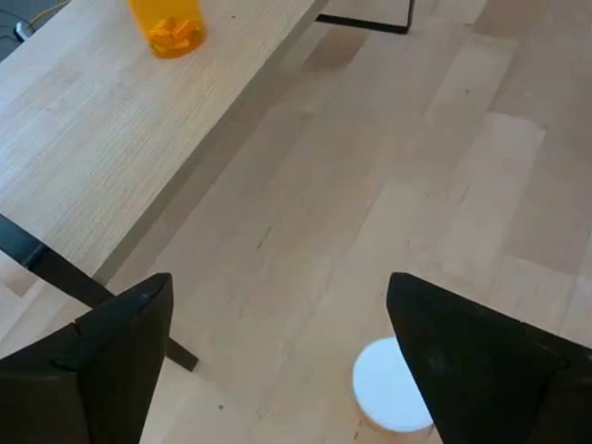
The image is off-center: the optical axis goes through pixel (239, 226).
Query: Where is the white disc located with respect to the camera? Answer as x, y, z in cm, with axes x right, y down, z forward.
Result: [7.3, 8.5, 19.2]
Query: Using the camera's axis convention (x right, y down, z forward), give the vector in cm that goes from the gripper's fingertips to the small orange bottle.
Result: [-5.0, -13.8, 11.7]
